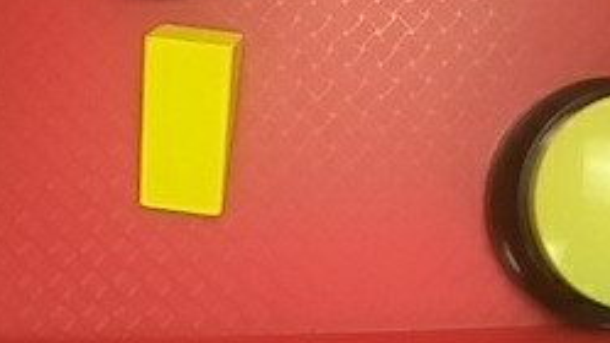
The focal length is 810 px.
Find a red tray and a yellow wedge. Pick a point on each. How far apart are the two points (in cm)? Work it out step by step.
Red tray: pixel (353, 327), depth ~ 28.3 cm
Yellow wedge: pixel (192, 118), depth ~ 27.4 cm
Gap in the image plane ~ 9.0 cm
Depth gap = 28.3 - 27.4 = 0.9 cm
Straight-line distance = sqrt(gap in the image plane**2 + depth gap**2) = sqrt(9.0**2 + 0.9**2) = 9.0 cm
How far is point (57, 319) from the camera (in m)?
0.28
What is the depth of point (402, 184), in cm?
28.5
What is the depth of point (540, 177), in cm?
25.5
